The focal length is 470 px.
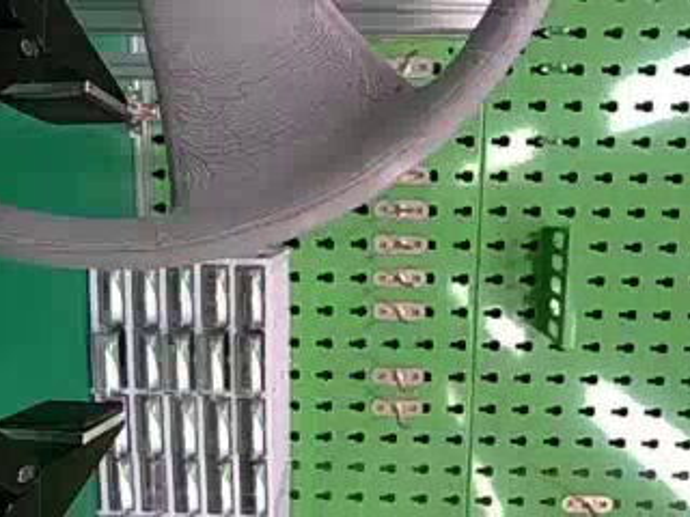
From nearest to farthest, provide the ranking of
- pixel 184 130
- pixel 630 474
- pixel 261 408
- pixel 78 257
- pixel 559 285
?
pixel 78 257
pixel 184 130
pixel 261 408
pixel 559 285
pixel 630 474

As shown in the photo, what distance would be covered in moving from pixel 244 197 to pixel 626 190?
0.680 m

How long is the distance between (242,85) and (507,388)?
66.4 cm

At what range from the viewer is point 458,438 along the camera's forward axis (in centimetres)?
71.0

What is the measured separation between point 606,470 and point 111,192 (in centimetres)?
82.6

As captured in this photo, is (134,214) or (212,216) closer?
(212,216)

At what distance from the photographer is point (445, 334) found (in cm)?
69.3

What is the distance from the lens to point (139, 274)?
21.49 inches

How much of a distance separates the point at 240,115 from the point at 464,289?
57.9cm

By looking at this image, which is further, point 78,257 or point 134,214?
point 134,214

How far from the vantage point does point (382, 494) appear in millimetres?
719

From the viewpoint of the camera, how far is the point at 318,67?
6.10 inches

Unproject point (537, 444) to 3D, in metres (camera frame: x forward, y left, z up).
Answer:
(0.707, -0.294, -0.285)

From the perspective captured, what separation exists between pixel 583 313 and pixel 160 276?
1.935 ft

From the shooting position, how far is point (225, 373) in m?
0.544

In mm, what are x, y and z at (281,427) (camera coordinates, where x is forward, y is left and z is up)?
(631, 87, -231)

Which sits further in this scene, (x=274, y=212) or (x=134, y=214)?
(x=134, y=214)

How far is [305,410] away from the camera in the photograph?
0.709 m

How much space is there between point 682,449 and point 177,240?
0.850m

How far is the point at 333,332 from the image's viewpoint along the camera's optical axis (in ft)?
2.282

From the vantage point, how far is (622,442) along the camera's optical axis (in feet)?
2.335

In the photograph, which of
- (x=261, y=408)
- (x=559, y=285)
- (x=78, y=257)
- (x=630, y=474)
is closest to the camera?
(x=78, y=257)

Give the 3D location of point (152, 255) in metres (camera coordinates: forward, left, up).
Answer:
(0.134, 0.056, 0.001)
